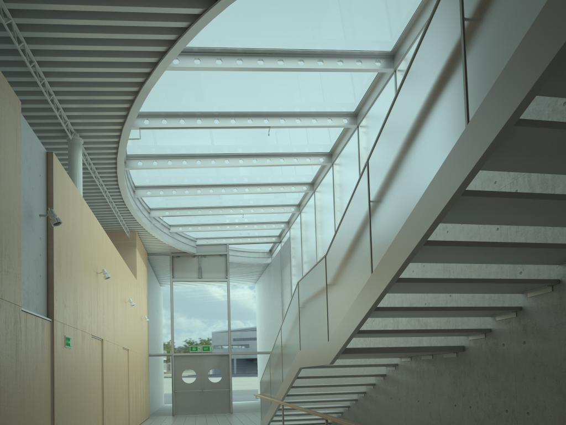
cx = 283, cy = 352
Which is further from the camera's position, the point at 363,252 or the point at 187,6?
the point at 187,6

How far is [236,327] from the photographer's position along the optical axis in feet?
55.1

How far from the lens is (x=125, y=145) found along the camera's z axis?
8059 mm

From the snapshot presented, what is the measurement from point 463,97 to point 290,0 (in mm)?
4499

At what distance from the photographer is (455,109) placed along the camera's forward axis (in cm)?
263

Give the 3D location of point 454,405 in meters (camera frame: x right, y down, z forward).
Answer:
(2.05, 0.62, 5.60)

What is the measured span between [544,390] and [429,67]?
9.18ft

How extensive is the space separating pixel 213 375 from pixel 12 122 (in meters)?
12.5

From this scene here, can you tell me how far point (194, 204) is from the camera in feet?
42.7

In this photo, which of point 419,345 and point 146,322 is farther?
point 146,322

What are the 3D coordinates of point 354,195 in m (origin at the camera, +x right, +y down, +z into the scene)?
(0.66, -1.46, 4.35)

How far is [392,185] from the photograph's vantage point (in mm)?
3489

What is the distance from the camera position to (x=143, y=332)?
48.6ft

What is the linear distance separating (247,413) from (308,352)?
1078 cm

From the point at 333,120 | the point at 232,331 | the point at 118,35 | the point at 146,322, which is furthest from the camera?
the point at 232,331

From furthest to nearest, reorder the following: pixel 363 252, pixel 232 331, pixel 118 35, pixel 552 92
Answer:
pixel 232 331
pixel 118 35
pixel 363 252
pixel 552 92

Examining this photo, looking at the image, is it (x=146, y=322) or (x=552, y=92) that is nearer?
(x=552, y=92)

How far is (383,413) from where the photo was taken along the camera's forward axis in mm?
7768

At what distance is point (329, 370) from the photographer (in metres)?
11.0

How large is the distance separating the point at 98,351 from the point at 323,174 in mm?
6665

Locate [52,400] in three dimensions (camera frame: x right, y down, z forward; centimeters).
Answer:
(-275, 57, 561)

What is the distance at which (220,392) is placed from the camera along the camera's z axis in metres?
16.6

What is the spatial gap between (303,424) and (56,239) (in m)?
6.72
